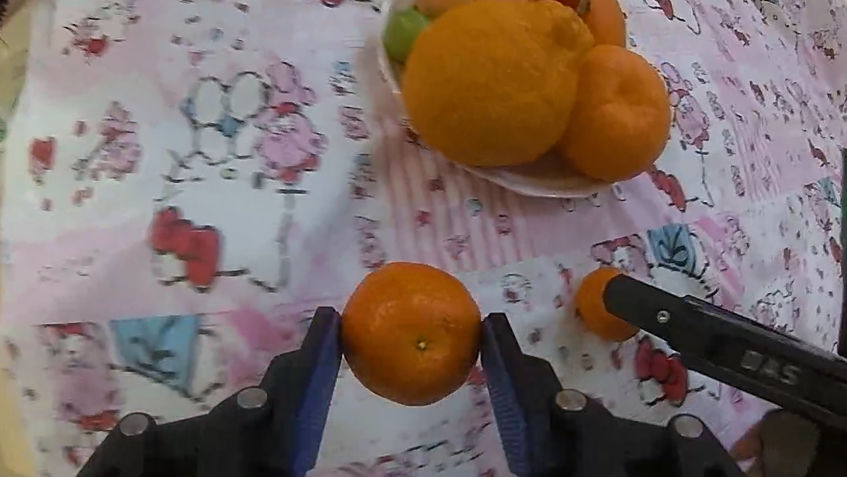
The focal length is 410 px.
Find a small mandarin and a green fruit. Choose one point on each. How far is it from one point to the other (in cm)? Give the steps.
Small mandarin: at (411, 332), depth ≈ 11.6 cm
Green fruit: at (403, 32), depth ≈ 21.9 cm
Difference across the image ≈ 14.0 cm
Depth difference = 21.9 - 11.6 = 10.3 cm
Total distance = √(difference across the image² + depth difference²) = √(14.0² + 10.3²) = 17.4 cm
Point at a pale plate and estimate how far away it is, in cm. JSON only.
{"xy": [545, 182], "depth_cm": 22.8}
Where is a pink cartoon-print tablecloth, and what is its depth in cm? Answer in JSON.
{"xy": [221, 165], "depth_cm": 20.9}
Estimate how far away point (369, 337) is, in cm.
11.8
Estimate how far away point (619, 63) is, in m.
0.193
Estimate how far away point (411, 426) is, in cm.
18.7
